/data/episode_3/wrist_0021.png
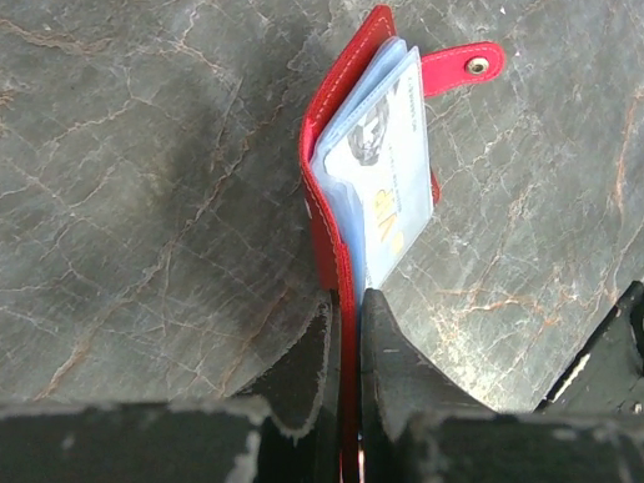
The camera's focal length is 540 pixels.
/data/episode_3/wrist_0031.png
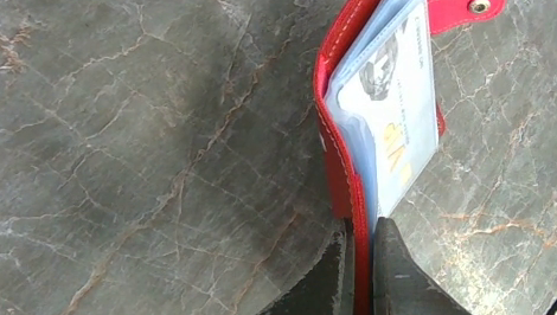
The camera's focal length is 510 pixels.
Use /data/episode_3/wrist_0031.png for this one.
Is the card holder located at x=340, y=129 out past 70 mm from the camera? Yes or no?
yes
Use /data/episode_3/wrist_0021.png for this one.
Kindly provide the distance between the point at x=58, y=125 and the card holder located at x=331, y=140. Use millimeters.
About 84 mm, straight-line.
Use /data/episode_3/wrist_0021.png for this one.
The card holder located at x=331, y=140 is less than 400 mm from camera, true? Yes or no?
yes
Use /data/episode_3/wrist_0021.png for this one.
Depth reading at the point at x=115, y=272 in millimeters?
It's 184 mm away.
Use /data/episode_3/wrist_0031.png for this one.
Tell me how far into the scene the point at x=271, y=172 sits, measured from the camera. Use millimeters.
Approximately 213 mm.
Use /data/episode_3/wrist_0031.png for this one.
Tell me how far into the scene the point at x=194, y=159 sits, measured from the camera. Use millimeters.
Approximately 199 mm.
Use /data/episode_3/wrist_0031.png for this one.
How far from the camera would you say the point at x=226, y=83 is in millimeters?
The depth is 202 mm.
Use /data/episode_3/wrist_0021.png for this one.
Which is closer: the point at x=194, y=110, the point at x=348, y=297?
Looks like the point at x=348, y=297.
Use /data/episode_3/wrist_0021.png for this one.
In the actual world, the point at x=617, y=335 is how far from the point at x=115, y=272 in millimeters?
Straight line: 338 mm.
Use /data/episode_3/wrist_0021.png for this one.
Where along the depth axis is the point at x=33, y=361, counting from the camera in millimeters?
Depth: 175 mm.
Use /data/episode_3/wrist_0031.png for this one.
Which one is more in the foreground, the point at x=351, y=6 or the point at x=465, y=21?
That's the point at x=351, y=6.
